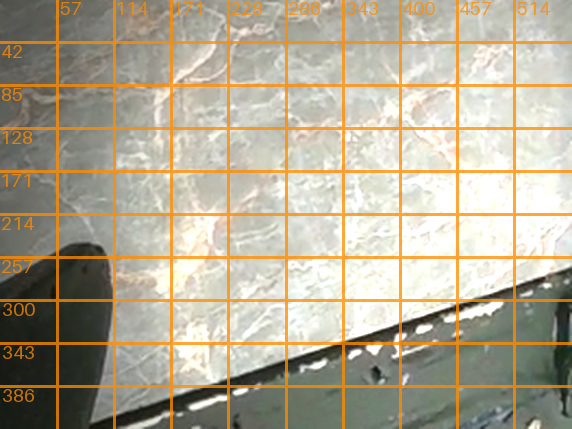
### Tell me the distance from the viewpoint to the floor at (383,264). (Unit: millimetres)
417 mm

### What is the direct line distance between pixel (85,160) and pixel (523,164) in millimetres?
248 mm

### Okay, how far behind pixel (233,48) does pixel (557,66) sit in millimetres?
140 mm

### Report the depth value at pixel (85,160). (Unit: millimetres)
314 mm

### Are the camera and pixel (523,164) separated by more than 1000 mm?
no

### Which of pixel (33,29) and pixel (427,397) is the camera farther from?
pixel (427,397)

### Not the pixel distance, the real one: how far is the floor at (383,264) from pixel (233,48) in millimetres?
126 mm

